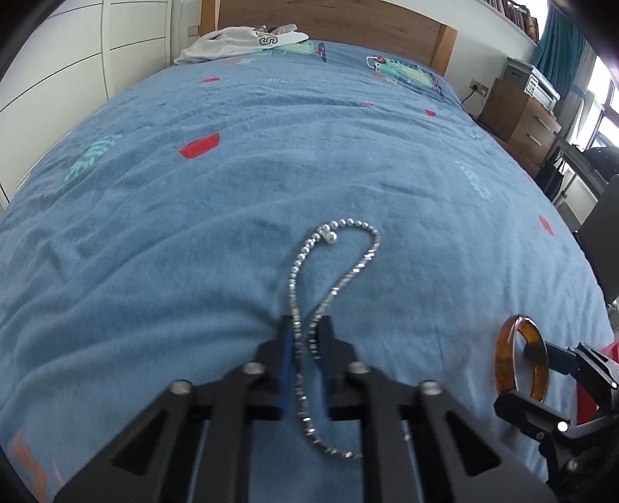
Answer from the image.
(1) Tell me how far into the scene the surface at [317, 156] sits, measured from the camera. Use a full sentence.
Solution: Looking through the camera, the surface at [317, 156] is about 202 mm away.
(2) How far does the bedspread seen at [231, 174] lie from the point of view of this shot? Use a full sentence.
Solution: The camera sees the bedspread seen at [231, 174] at a depth of 170 mm.
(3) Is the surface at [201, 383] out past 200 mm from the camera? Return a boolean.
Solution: false
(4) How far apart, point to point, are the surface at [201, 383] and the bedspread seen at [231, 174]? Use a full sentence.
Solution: The distance from the surface at [201, 383] to the bedspread seen at [231, 174] is 147 mm.
